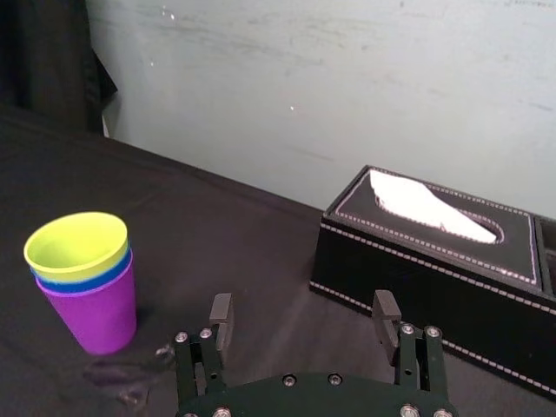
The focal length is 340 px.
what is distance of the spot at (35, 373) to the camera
26.1 centimeters

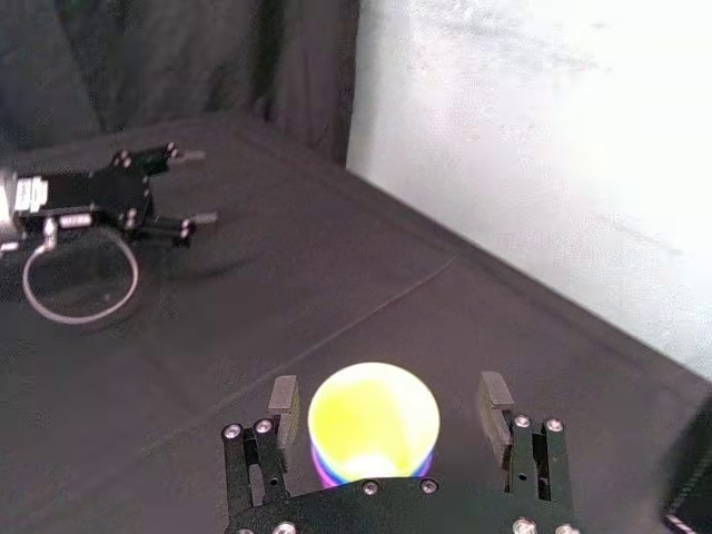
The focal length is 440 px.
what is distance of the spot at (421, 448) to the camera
21.5 centimeters

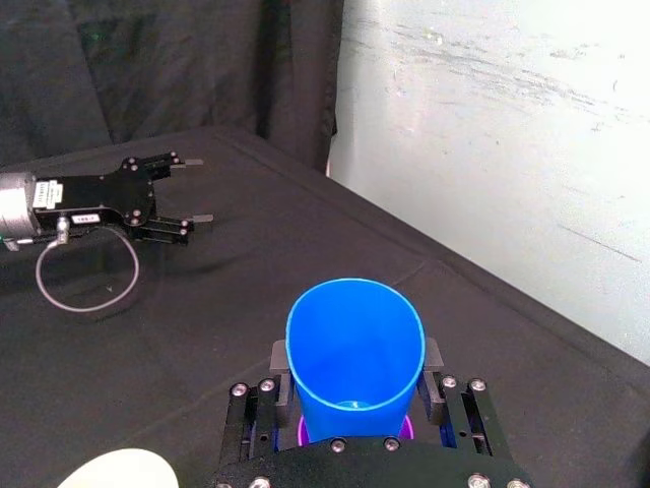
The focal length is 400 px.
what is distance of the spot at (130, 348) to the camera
36.4 centimeters

